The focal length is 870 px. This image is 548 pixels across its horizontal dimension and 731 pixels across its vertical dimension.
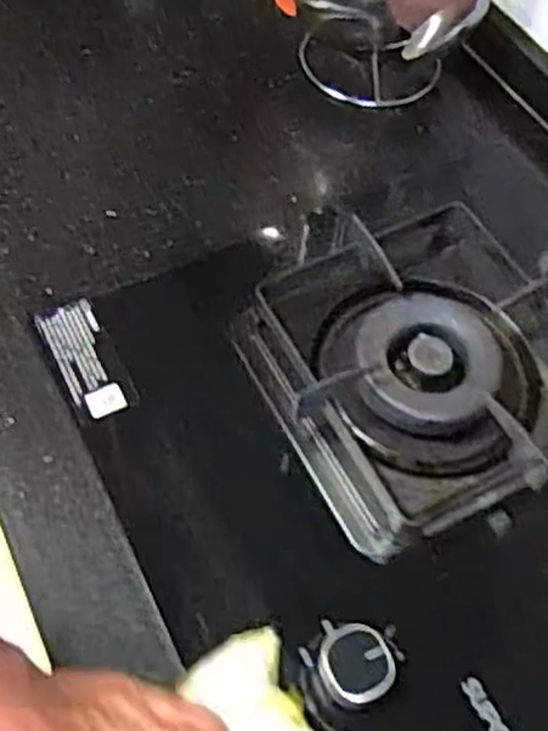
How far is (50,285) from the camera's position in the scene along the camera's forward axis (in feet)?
2.23

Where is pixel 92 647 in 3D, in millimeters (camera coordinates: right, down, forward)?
(-111, 171, 553)

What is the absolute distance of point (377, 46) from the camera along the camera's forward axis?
0.81 m

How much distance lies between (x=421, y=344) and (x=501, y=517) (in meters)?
0.14

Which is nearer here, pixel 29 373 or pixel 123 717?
pixel 123 717

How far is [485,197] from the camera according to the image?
2.624 feet

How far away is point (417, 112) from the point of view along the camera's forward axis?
32.00 inches

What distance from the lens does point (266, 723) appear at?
0.51 metres

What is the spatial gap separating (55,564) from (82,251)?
0.822 feet

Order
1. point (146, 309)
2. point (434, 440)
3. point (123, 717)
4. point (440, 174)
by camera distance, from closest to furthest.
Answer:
point (123, 717) → point (434, 440) → point (146, 309) → point (440, 174)

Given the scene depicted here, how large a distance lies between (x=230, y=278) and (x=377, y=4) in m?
0.29

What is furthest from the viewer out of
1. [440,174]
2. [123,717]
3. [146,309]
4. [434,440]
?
[440,174]

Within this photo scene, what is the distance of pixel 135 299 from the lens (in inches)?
27.01

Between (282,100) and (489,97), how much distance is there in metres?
0.19

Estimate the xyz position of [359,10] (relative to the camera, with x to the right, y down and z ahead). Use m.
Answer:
(0.077, -0.320, 0.760)

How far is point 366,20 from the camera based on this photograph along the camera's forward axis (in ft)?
2.52

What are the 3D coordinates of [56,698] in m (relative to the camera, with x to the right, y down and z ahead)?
(-0.115, 0.174, 0.479)

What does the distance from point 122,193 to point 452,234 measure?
0.28 metres

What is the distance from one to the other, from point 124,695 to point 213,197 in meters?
0.40

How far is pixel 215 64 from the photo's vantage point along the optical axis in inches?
33.24

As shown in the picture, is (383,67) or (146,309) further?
(383,67)

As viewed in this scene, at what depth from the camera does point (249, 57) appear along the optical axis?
0.84m

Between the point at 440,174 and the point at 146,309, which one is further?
the point at 440,174
